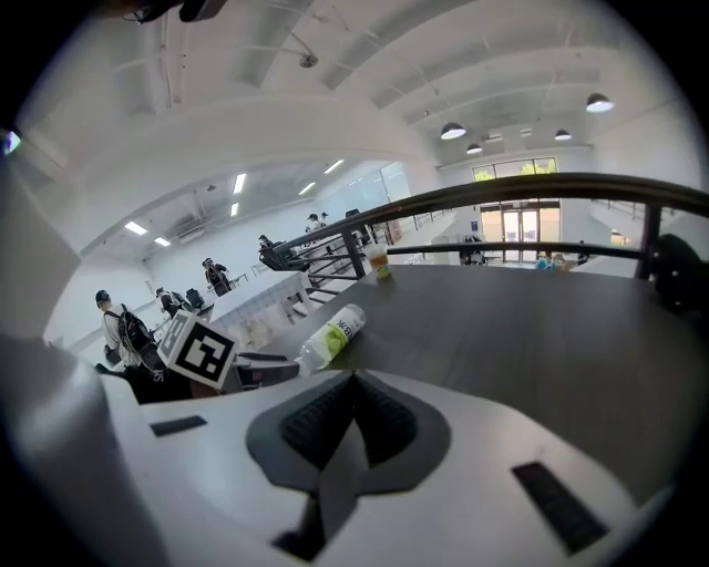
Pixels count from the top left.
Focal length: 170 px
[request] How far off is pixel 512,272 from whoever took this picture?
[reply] About 0.390 m from the camera.
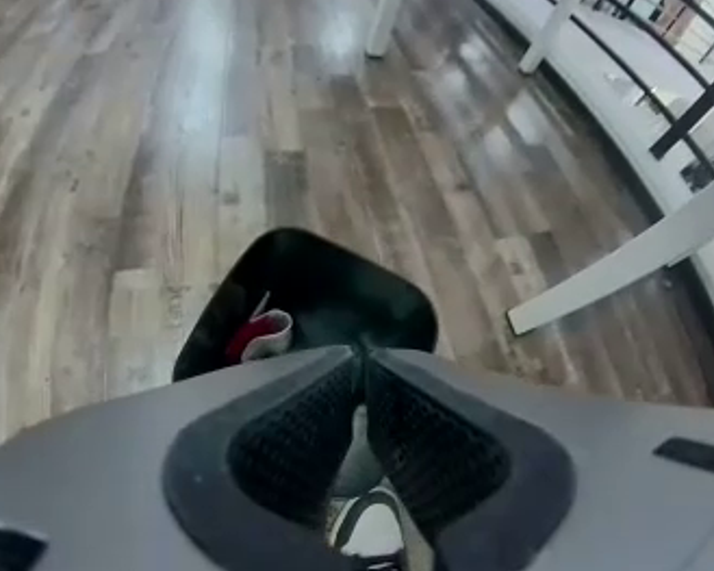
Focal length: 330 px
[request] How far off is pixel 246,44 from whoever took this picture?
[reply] About 0.796 m from the camera.
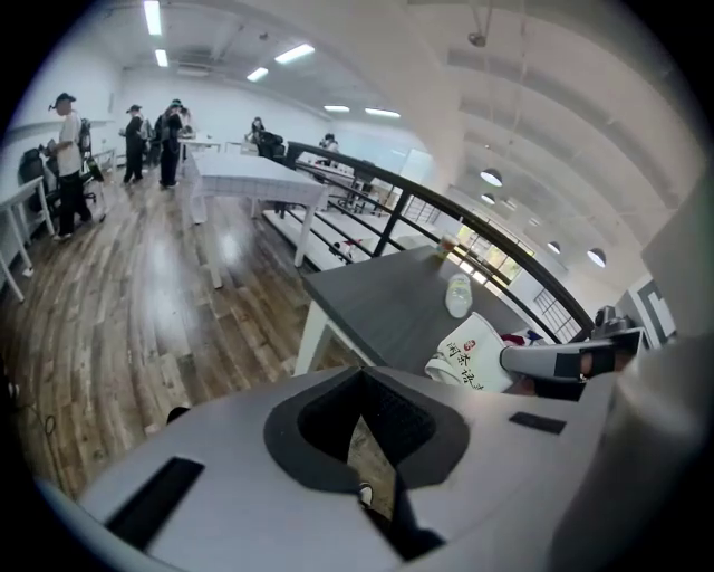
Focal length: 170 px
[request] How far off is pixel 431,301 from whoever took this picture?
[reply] About 0.403 m from the camera.
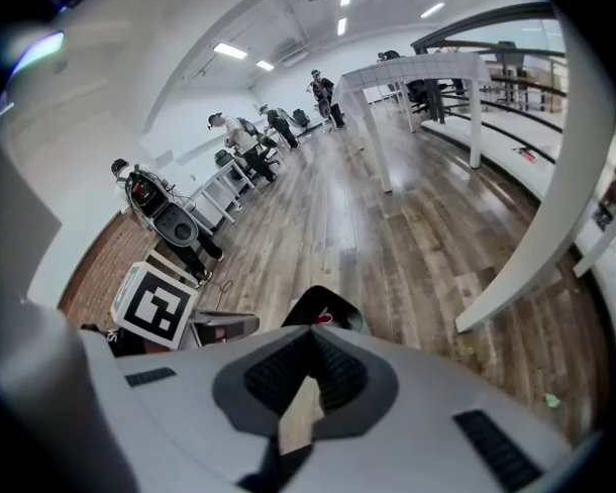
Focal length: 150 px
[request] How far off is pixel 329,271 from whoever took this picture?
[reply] About 0.815 m from the camera.
